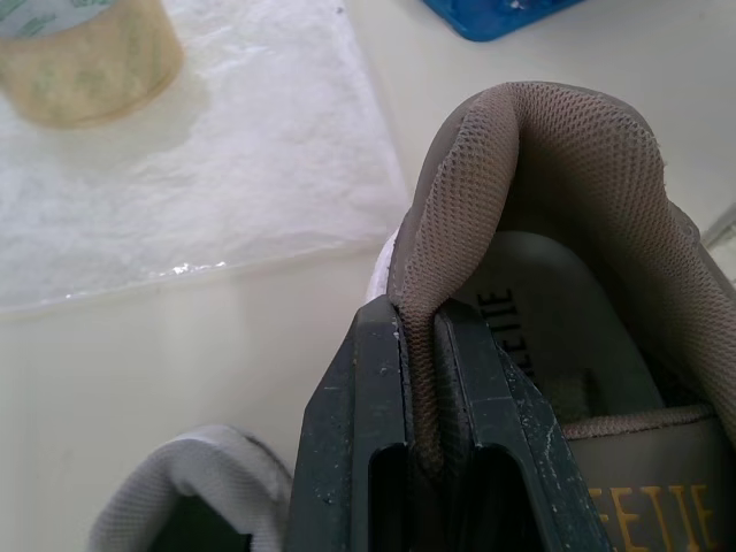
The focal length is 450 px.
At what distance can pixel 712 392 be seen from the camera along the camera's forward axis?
82mm

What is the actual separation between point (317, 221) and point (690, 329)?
141mm

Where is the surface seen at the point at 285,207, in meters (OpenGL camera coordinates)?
(-0.038, 0.029, -0.199)

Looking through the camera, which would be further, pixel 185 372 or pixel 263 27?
pixel 263 27

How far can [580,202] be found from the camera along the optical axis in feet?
0.296

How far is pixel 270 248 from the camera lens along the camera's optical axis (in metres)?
0.189

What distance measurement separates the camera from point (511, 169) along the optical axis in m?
0.080

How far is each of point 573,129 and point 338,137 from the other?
151 mm

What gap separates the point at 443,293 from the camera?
0.260ft

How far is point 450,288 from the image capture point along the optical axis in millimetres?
79

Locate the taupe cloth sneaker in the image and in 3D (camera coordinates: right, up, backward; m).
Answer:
[574, 207], at (0.041, 0.013, -0.093)

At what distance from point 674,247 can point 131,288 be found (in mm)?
181

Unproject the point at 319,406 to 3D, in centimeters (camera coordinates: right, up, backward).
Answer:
(-0.7, -1.9, -6.4)

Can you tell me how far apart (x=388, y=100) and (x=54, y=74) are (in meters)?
0.171

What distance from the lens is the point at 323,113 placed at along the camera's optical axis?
22.6 cm

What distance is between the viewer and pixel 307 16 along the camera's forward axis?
0.262m

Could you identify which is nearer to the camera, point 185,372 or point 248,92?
point 185,372

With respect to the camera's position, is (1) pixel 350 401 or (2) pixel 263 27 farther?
(2) pixel 263 27
